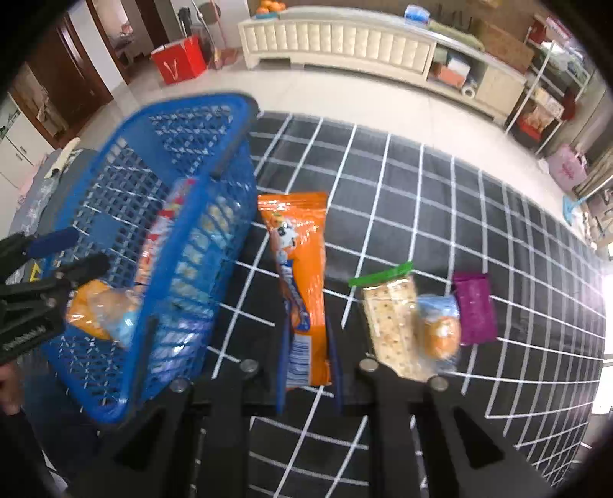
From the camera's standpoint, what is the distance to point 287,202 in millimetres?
124

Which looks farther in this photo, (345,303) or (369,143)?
(369,143)

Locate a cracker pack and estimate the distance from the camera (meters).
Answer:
[391,326], 0.193 meters

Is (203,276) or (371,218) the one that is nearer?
(203,276)

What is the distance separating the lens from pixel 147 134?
187 mm

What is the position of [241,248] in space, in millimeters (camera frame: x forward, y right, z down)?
(234, -68, -12)

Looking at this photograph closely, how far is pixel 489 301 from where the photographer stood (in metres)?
0.197

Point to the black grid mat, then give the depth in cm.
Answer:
[479,215], 24.0 cm

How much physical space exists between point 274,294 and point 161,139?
0.714ft

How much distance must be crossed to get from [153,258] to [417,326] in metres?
0.270

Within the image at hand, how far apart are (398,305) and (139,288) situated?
0.258 m

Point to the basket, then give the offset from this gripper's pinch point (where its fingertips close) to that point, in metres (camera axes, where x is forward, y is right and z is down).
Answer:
[127, 184], offset (0.136, -0.275, -0.152)

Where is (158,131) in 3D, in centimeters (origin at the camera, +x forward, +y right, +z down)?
(19.3, -16.5, -14.3)

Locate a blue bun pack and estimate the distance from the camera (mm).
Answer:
[439, 330], 163 mm

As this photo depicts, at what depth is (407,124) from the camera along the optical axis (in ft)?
2.906

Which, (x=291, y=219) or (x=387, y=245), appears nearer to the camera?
(x=291, y=219)

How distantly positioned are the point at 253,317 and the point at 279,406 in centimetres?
15.7

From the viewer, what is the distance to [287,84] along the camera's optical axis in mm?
1033

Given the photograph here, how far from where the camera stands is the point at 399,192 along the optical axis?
0.832 feet

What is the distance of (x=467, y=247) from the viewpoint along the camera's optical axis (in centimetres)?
22.7

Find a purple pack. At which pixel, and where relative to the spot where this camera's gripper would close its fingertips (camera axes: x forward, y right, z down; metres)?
(475, 310), offset (0.066, 0.174, 0.016)

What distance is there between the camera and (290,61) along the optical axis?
3.457 ft

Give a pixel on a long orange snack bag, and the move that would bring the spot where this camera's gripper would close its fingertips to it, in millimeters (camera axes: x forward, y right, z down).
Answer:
(301, 268), offset (-12, -4, -32)
